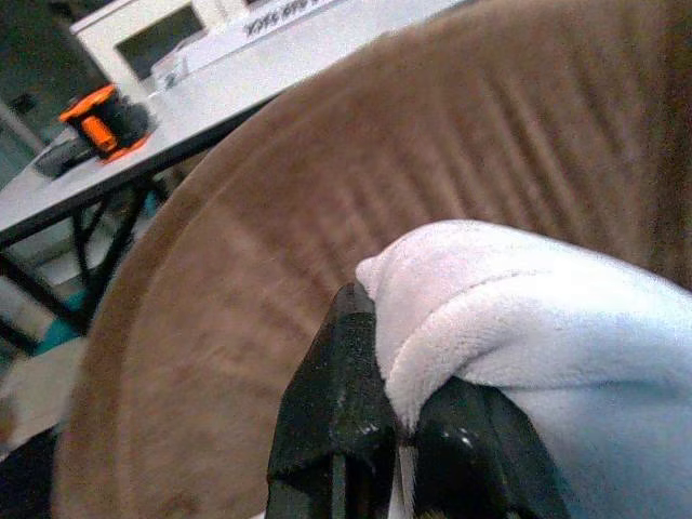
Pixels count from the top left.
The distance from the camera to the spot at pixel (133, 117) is 73.3 cm.
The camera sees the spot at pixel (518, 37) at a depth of 42.3 cm.
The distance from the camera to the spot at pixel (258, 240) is 47.4 cm.
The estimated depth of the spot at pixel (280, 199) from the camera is 47.2 cm.
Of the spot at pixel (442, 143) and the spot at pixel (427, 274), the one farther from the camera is the spot at pixel (442, 143).
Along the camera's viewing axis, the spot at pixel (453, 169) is 45.3 cm out.
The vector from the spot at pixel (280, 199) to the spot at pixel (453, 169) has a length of 18.4 cm.
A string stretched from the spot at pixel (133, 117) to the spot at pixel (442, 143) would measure 55.1 cm.
